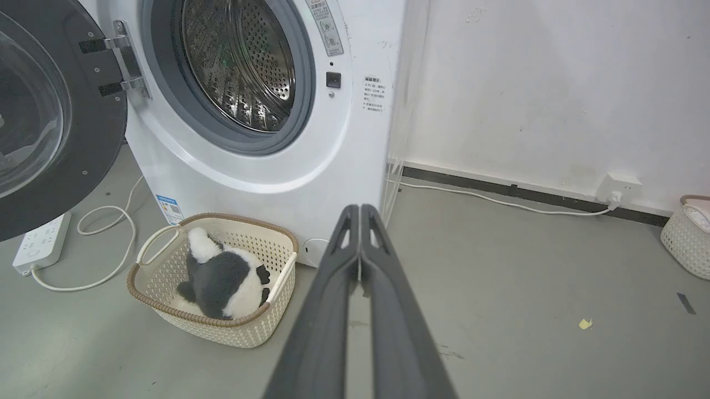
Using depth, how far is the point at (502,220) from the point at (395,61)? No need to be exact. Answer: 29 inches
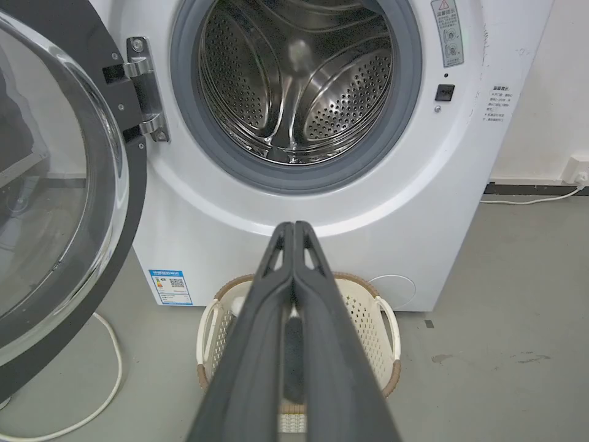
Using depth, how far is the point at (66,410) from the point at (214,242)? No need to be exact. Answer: 16 inches
